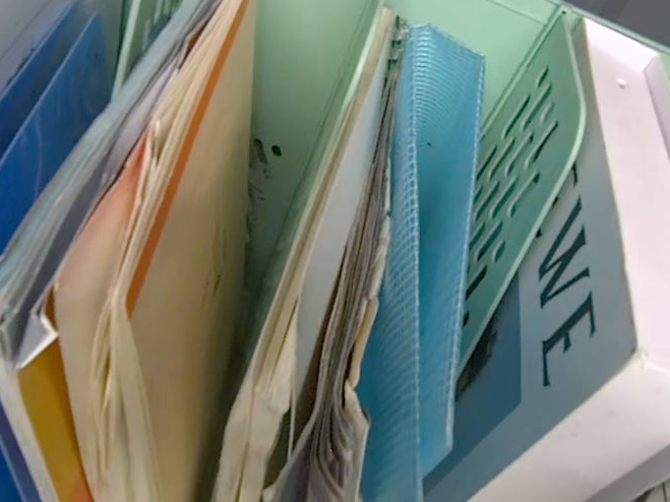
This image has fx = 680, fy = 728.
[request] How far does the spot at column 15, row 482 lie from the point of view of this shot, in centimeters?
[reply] Depth: 22.4 cm.
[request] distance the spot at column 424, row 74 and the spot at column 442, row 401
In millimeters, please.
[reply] Best guess: 116 mm.
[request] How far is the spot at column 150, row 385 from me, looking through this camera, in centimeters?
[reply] Close to 19.5 cm.
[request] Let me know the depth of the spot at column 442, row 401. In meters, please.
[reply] Somewhere near 0.185 m.
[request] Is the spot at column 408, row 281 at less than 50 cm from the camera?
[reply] yes
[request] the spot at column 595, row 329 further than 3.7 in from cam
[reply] yes
